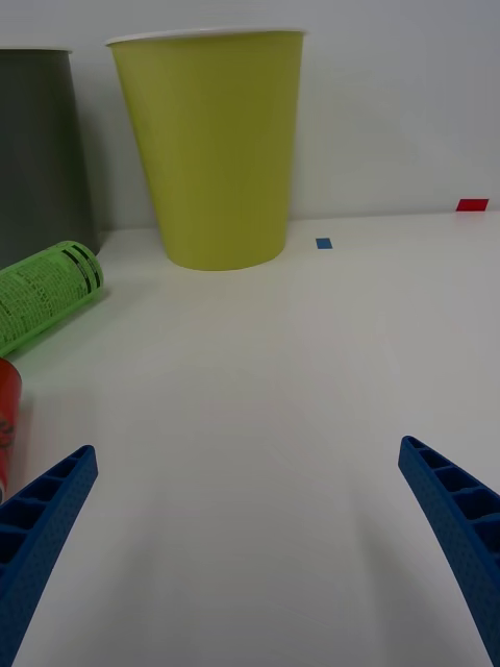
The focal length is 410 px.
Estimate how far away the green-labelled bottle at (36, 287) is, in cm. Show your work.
Physical size ~ 6.2 cm
Edge pixels: (21, 261), (57, 322)
Apparent size = sqrt((57 - 21)**2 + (322 - 261)**2) = 71 px
Distance from the camera = focal length * physical size / apparent size = 410 * 6.2 / 71 = 35.8 cm
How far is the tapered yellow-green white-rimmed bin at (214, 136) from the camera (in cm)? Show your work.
Physical size ~ 22.9 cm
Edge pixels: (205, 30), (205, 269)
Apparent size = 269 - 30 = 239 px
Distance from the camera = focal length * physical size / apparent size = 410 * 22.9 / 239 = 39.3 cm
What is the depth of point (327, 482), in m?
0.233
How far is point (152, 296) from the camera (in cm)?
43.7
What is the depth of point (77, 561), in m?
0.201
